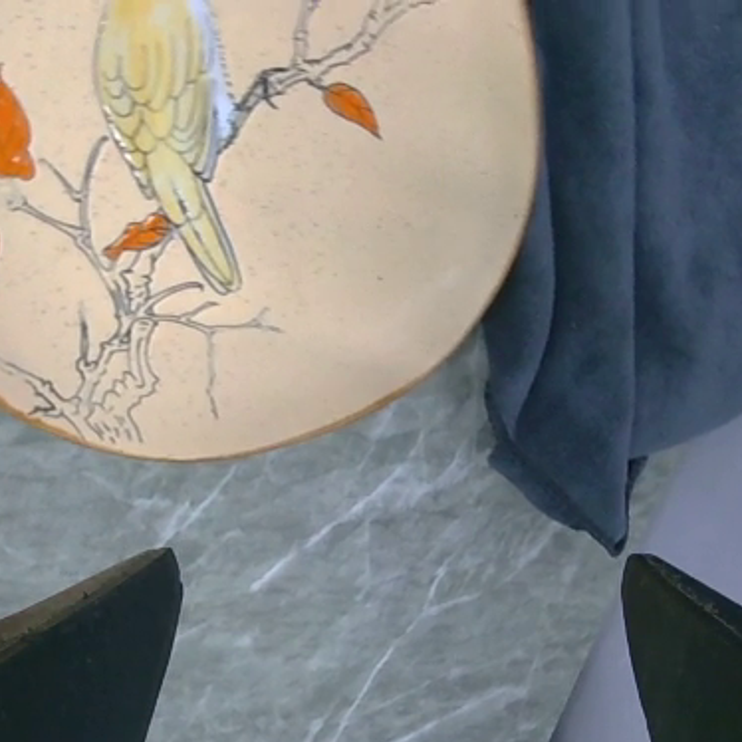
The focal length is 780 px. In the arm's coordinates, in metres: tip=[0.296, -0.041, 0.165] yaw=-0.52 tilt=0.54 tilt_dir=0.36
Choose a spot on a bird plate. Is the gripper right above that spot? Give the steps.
Bird plate: at (191, 229)
Going straight down, the gripper lands at: (268, 355)
Error right in the image ~ -0.019 m
Error up in the image ~ 0.042 m
Image right, in the arm's axes = (cos(yaw), sin(yaw)) = (cos(-0.52), sin(-0.52)) = (0.868, -0.497)
Image up, in the arm's axes = (-sin(yaw), cos(yaw)) = (0.497, 0.868)
Move = error right * image right + error up * image up = -0.019 * (0.868, -0.497) + 0.042 * (0.497, 0.868) = (0.004, 0.046) m
New position = tip + move = (0.296, -0.041) + (0.004, 0.046) = (0.300, 0.005) m
Distance to move = sqrt(0.004**2 + 0.046**2) = 0.046 m
Lined up (within 0.02 m)? 0.046 >= 0.02, so no
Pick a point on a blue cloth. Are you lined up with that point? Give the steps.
Blue cloth: at (657, 302)
Going straight down, the gripper lands at: (268, 355)
Error right in the image ~ 0.152 m
Error up in the image ~ 0.005 m
Image right, in the arm's axes = (cos(yaw), sin(yaw)) = (cos(-0.52), sin(-0.52)) = (0.868, -0.497)
Image up, in the arm's axes = (-sin(yaw), cos(yaw)) = (0.497, 0.868)
Move = error right * image right + error up * image up = 0.152 * (0.868, -0.497) + 0.005 * (0.497, 0.868) = (0.134, -0.071) m
New position = tip + move = (0.296, -0.041) + (0.134, -0.071) = (0.430, -0.112) m
Distance to move = sqrt(0.134**2 + (-0.071)**2) = 0.152 m
Lined up (within 0.02 m)? 0.152 >= 0.02, so no
